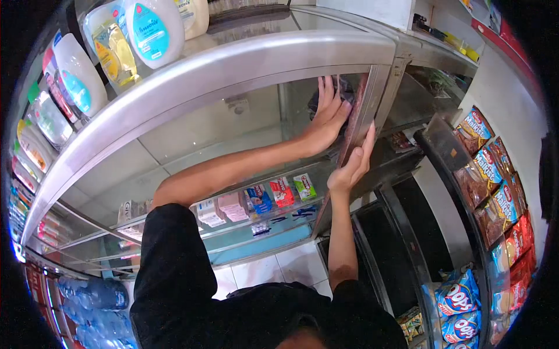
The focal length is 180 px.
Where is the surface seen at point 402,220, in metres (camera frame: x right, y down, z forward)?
(0.294, 0.101, 0.345)

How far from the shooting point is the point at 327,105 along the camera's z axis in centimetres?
28.8

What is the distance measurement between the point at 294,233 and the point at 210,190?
770 millimetres

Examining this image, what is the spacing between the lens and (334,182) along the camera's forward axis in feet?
1.007

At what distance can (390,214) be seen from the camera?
0.385 m

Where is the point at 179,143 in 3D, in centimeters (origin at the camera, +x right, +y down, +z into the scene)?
(-42.5, -14.9, 66.5)

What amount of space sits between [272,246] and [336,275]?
2.031 ft

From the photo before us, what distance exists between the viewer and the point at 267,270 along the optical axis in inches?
38.28

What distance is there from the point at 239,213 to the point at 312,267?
2.439ft

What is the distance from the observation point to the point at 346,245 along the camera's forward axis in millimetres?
355

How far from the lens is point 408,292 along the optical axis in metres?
0.305

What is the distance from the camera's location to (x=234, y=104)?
604mm

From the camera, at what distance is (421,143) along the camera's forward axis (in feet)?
0.749

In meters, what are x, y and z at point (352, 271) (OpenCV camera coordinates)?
(0.174, 0.222, 0.362)

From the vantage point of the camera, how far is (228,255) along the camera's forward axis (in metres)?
0.870

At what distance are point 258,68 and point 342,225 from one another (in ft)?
1.059
